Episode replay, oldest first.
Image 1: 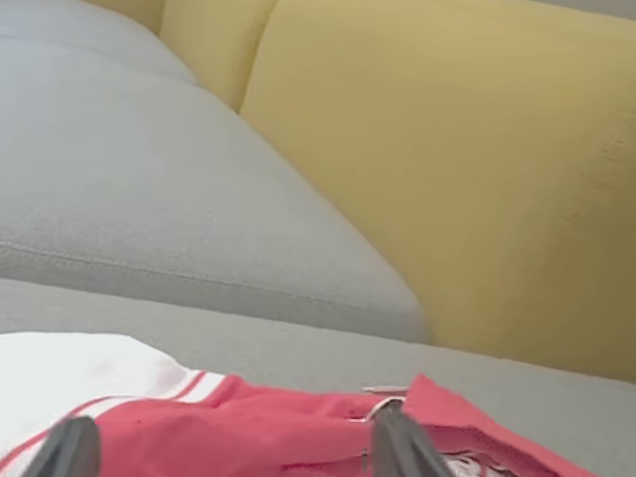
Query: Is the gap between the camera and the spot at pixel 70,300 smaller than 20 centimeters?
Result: No.
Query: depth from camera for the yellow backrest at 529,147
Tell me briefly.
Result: Around 81.8 centimeters.
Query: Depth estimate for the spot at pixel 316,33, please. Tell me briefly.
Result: Depth: 141.4 centimeters.
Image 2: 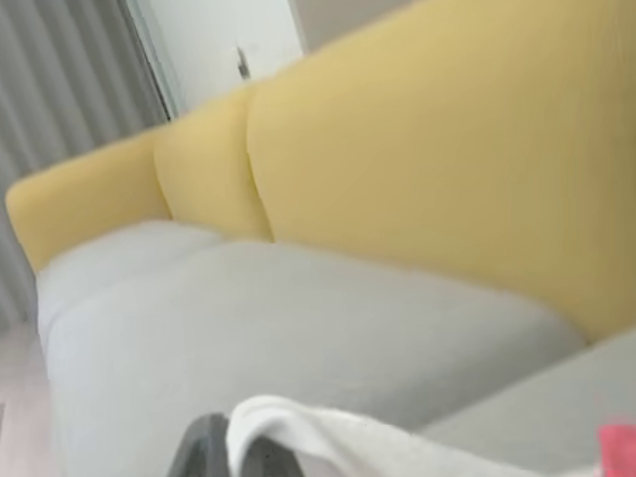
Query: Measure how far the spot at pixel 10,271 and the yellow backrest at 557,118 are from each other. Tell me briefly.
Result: I'd say 322.6 centimeters.
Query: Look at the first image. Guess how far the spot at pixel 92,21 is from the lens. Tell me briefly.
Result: Roughly 210.8 centimeters.
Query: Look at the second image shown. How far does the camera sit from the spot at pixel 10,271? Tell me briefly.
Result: It's roughly 342.1 centimeters from the lens.
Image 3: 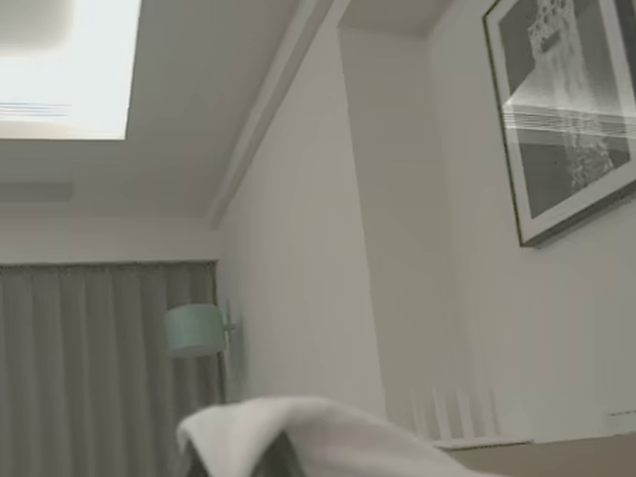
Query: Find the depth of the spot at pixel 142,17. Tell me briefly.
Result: Depth: 244.3 centimeters.
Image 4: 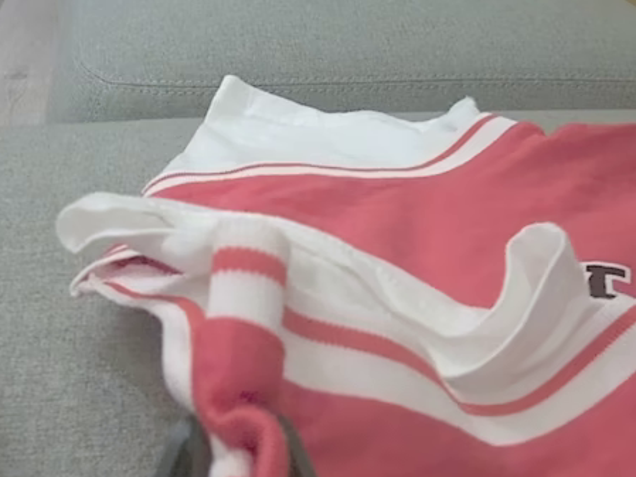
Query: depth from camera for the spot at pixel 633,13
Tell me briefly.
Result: It's about 72.7 centimeters away.
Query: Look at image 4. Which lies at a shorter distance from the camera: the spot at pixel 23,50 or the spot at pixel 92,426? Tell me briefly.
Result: Pretty sure it's the spot at pixel 92,426.
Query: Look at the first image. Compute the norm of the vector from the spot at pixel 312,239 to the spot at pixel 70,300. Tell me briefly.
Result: Around 41.2 centimeters.
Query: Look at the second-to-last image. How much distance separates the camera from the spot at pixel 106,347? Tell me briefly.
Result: Roughly 347.3 centimeters.
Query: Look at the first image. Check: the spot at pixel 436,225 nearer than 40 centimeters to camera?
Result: No.
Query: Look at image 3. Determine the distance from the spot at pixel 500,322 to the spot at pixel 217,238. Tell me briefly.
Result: I get 222.2 centimeters.
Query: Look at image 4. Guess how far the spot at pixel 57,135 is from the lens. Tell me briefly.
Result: Roughly 34.7 centimeters.
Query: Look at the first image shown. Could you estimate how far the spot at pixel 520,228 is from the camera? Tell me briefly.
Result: Roughly 79.9 centimeters.
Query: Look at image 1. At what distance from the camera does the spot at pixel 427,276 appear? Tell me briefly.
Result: It's roughly 91.1 centimeters from the lens.
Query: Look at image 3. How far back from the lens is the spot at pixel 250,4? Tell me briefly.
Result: I'd estimate 245.7 centimeters.
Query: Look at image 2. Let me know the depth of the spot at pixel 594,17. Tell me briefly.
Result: The depth is 71.5 centimeters.
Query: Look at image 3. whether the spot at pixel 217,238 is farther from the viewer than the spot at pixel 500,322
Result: Yes.
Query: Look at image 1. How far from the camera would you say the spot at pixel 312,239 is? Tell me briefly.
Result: Depth: 83.4 centimeters.
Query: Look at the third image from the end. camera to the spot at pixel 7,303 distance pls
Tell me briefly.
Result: Roughly 341.8 centimeters.
